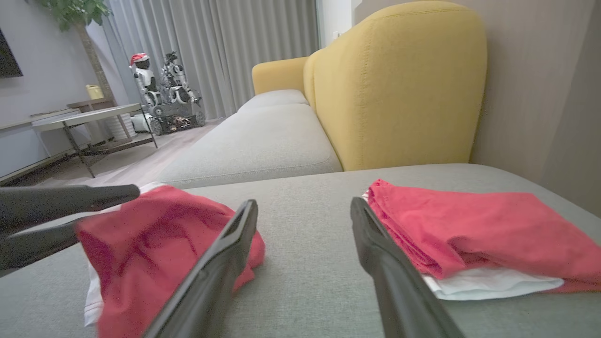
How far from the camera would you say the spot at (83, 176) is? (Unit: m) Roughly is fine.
1.85 m
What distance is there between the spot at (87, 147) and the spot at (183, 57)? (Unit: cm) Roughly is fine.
177 cm
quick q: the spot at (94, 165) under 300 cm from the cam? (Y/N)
Y
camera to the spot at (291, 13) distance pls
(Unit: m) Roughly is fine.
3.13 m
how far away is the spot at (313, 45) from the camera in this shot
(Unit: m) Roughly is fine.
3.31 m
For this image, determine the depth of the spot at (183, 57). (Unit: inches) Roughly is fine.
128 in
